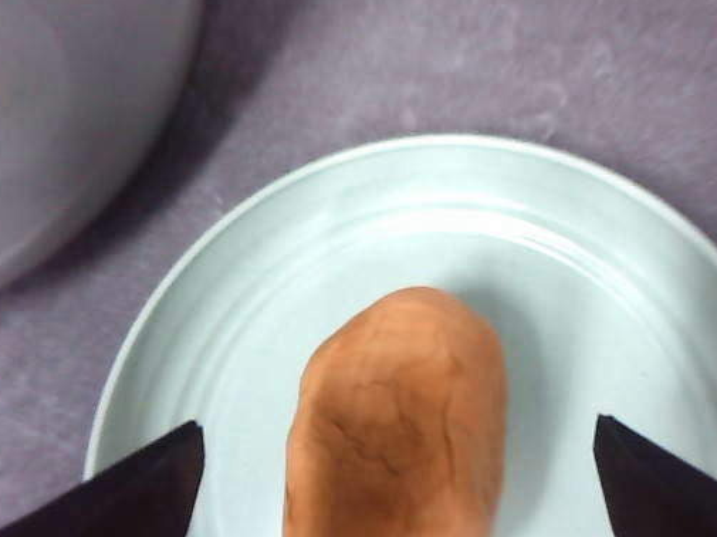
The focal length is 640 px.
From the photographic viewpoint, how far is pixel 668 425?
0.18 m

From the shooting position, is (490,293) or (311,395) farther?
(490,293)

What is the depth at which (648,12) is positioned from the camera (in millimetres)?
226

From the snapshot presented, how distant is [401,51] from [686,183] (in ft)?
0.38

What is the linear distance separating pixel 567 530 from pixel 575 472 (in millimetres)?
16

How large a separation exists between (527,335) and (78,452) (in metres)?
0.16

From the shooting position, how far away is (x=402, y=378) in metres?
0.15

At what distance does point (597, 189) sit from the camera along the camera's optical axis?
184mm

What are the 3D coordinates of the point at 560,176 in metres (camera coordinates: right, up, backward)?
(0.060, 0.027, -0.189)

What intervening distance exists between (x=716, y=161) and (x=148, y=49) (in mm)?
190

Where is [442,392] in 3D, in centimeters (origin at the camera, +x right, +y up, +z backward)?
(1.9, -2.9, -14.8)

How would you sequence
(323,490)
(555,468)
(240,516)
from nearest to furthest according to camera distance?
(323,490)
(555,468)
(240,516)

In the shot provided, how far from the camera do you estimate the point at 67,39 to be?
0.636ft

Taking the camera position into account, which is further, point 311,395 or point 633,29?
point 633,29

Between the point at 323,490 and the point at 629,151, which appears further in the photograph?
the point at 629,151

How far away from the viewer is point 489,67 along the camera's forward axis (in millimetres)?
237

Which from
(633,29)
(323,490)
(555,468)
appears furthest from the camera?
(633,29)

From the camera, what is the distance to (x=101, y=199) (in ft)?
0.77

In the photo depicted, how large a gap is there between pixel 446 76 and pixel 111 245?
145 mm

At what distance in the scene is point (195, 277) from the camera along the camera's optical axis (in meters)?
0.21

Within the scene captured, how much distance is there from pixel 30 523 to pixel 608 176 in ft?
0.53

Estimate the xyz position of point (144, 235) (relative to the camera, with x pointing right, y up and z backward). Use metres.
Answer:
(-0.083, 0.013, -0.256)

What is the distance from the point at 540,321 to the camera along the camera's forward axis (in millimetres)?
197
